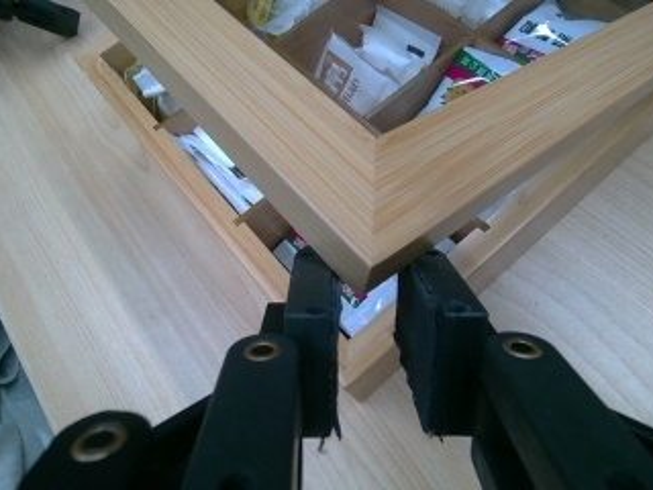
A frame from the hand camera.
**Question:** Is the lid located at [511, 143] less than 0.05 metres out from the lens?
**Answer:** no

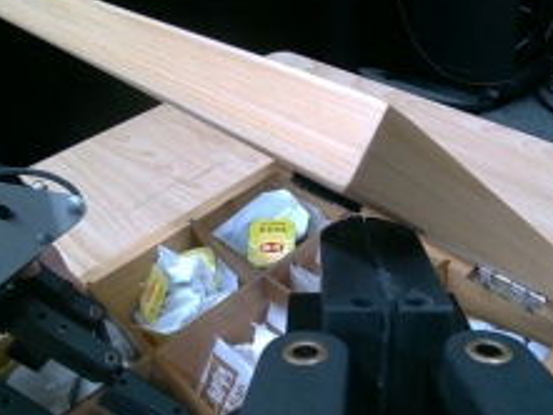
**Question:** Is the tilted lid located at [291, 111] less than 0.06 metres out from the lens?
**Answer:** no

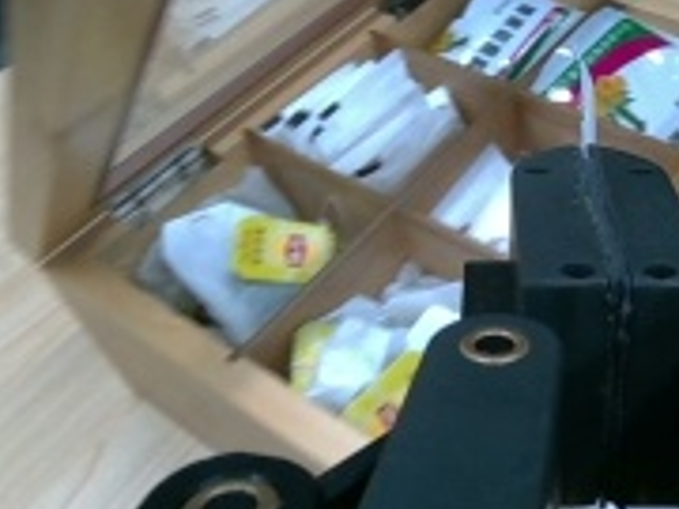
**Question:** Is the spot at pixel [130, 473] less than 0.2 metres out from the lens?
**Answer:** no

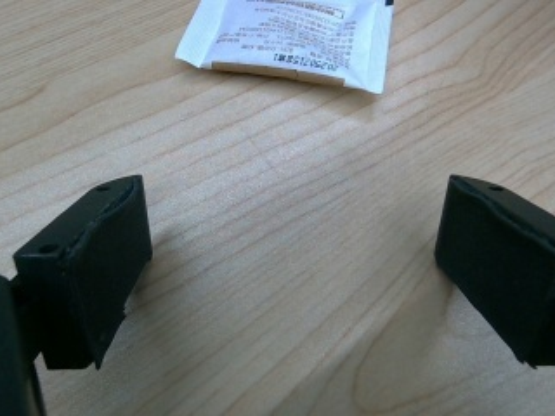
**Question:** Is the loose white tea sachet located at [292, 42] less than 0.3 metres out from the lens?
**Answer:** yes

